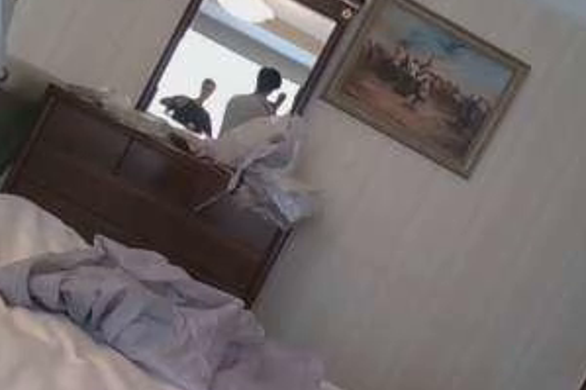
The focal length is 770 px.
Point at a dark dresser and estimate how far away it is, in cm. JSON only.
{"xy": [118, 183], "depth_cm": 316.1}
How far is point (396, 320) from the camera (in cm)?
366.6
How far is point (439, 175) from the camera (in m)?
3.628
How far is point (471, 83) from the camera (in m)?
3.596
